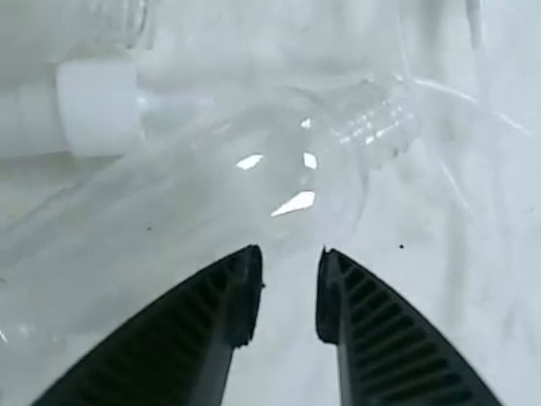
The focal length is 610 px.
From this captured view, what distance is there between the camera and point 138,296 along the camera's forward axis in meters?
0.166

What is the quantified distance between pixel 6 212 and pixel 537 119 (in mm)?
154

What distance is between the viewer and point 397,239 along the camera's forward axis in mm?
178

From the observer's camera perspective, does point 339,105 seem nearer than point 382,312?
No

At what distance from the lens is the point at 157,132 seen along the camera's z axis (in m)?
0.163

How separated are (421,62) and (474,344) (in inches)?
3.39

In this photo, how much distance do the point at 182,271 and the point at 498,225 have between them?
9.5 centimetres

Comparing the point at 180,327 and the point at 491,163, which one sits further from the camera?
the point at 491,163

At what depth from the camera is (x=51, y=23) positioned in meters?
0.161

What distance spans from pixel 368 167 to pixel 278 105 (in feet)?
0.106

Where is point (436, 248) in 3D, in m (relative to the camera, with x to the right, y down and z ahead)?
(0.050, 0.014, 0.180)

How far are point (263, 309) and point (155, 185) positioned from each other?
46 mm

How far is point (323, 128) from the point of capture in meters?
0.169

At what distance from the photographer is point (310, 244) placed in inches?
6.82

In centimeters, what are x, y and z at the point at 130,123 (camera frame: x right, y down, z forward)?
(-3.6, -2.0, 15.6)

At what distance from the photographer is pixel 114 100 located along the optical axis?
0.155 meters

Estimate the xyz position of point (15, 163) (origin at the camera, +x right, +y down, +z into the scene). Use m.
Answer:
(-0.066, -0.010, 0.161)

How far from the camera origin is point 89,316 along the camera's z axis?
0.538 feet

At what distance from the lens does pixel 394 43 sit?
0.575 feet

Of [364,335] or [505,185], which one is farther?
[505,185]
